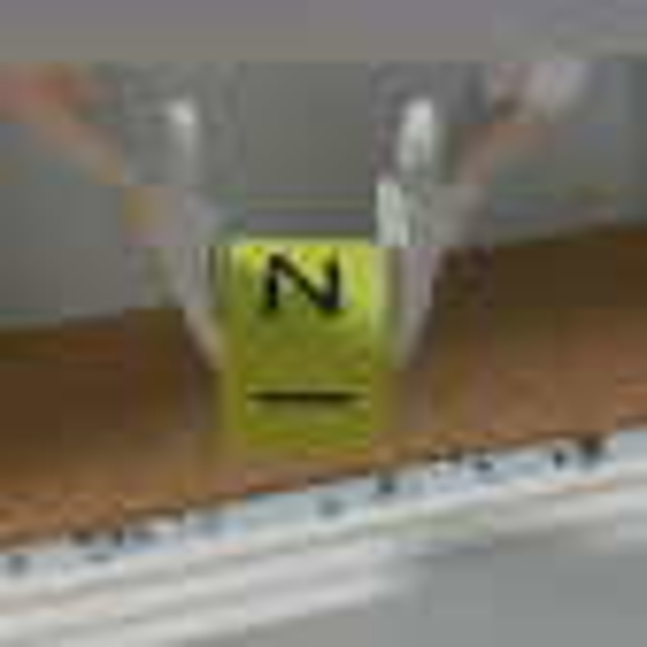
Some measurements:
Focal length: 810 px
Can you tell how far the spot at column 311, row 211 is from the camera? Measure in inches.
21.1 in
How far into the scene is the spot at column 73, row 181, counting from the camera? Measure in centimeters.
50.6 cm
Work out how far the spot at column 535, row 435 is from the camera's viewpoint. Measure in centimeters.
25.7 cm
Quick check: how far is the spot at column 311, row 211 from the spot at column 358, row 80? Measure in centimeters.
8.9 cm
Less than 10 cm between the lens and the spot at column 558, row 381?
No
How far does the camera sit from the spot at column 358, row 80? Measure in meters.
0.524 m
